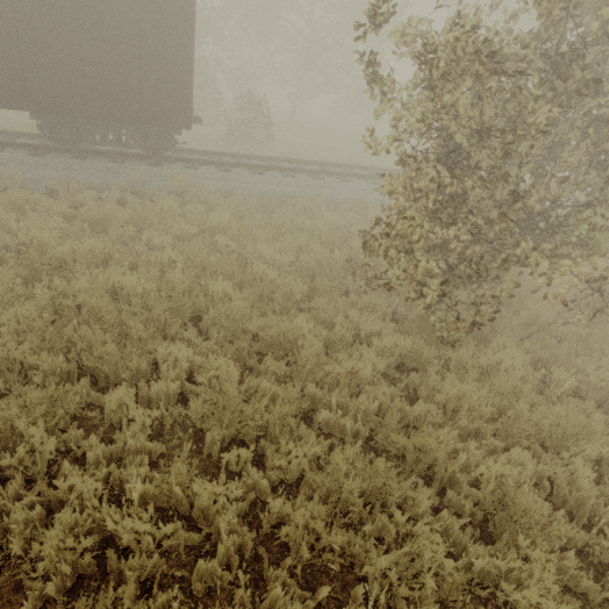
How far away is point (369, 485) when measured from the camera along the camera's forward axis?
4.15 metres

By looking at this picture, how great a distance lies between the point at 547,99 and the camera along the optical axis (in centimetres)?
601

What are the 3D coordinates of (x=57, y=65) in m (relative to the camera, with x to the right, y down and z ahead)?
(-5.94, -5.64, 10.61)

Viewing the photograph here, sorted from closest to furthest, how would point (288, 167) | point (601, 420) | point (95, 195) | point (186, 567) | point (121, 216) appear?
point (186, 567) → point (601, 420) → point (121, 216) → point (95, 195) → point (288, 167)

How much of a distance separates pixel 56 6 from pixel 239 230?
6.61 m

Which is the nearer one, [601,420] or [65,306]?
[601,420]

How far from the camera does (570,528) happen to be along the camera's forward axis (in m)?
4.20

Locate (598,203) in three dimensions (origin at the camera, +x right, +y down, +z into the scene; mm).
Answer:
(4251, -1424, 6872)

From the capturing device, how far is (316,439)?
4.59 metres

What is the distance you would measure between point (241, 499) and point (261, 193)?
34.3 ft

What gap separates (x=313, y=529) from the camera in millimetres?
3646

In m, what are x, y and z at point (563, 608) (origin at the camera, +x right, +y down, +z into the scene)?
(1.97, 2.33, 3.26)

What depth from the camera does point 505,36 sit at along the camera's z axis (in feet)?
20.6

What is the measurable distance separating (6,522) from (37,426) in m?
1.02

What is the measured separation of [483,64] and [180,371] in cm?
499

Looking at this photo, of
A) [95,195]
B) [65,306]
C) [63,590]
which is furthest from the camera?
[95,195]

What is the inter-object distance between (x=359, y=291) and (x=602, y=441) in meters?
4.57

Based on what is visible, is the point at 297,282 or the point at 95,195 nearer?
the point at 297,282

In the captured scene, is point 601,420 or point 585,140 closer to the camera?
point 601,420

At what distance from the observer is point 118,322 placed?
581cm

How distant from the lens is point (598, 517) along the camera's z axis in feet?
15.2

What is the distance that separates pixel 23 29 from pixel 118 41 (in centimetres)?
204

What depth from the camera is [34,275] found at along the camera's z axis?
22.3 feet
